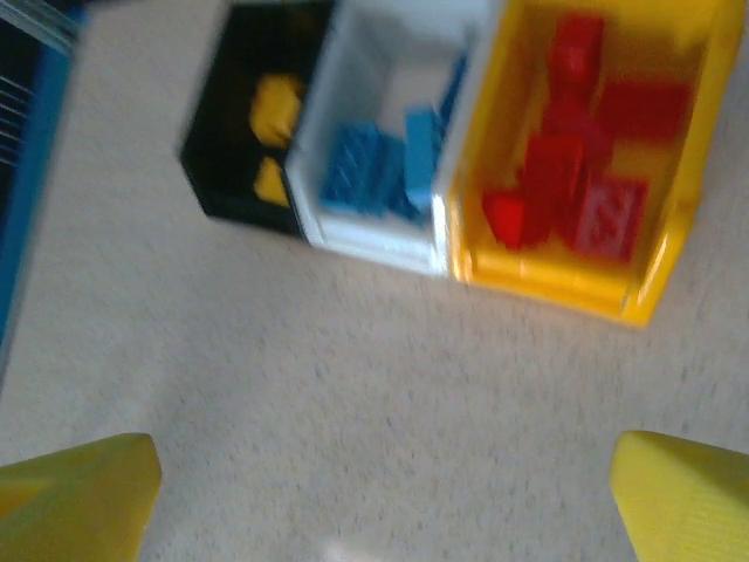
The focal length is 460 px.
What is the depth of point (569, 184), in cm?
27.3
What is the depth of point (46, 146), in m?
0.690
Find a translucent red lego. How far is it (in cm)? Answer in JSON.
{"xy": [636, 110], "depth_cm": 28.0}
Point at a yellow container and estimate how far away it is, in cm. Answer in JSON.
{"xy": [680, 40], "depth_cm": 25.7}
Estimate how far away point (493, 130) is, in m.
0.279
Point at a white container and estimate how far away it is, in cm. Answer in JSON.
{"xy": [391, 52], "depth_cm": 35.9}
